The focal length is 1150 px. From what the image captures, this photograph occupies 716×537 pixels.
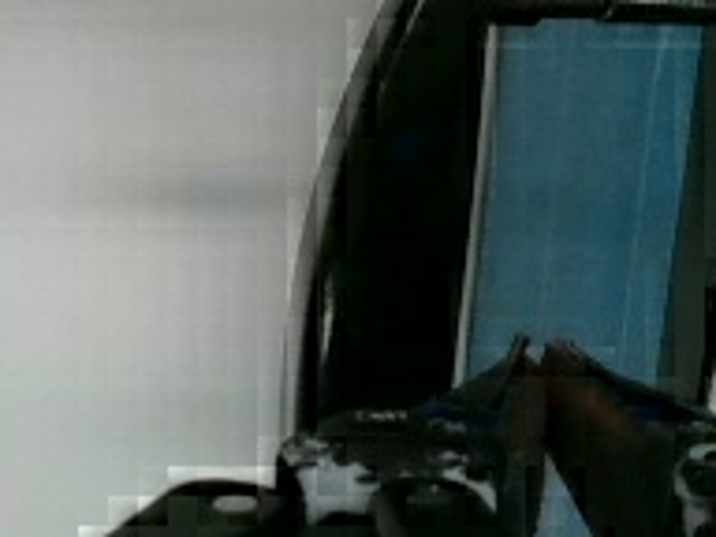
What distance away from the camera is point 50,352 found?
0.409 m

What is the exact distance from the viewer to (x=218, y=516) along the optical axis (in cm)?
10.8

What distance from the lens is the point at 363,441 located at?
13.1 centimetres

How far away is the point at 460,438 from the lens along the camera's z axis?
0.136m

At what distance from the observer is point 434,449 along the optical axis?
129 mm
